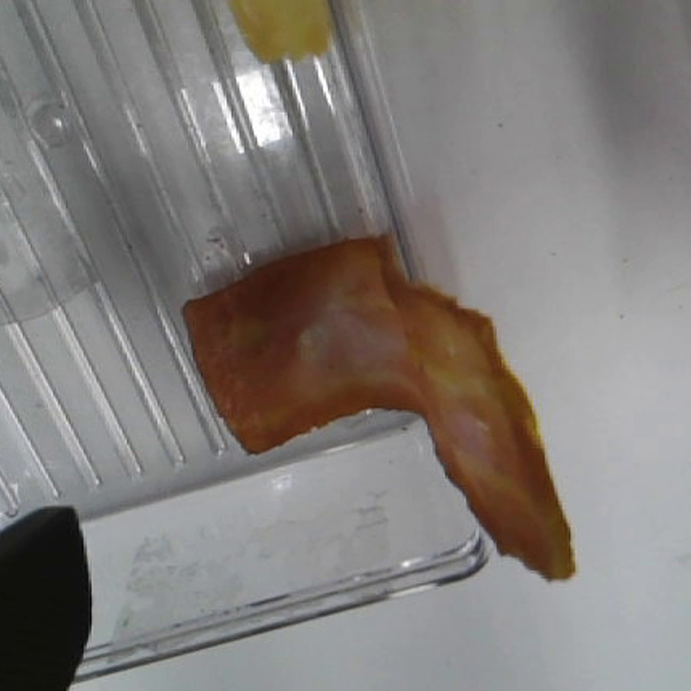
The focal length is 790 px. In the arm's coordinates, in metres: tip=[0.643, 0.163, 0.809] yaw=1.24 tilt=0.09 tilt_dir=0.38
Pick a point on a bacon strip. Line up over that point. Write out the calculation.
Bacon strip: at (322, 338)
Spot straight below the gripper: (377, 357)
Error right in the picture ≈ -0.013 m
Error up in the picture ≈ 0.004 m
Picture right, in the arm's axes = (cos(yaw), sin(yaw)) = (cos(1.24), sin(1.24)) = (0.325, 0.946)
Picture up, in the arm's axes = (-sin(yaw), cos(yaw)) = (-0.946, 0.325)
Move = error right × picture right + error up × picture up = -0.013 × (0.325, 0.946) + 0.004 × (-0.946, 0.325) = (-0.008, -0.011) m
Goal = tip + move = (0.643, 0.163) + (-0.008, -0.011) = (0.635, 0.152) m
Length of the move = √((-0.008)² + (-0.011)²) = 0.014 m
Lined up before moving (within 0.02 m)? 0.014 < 0.02, so yes
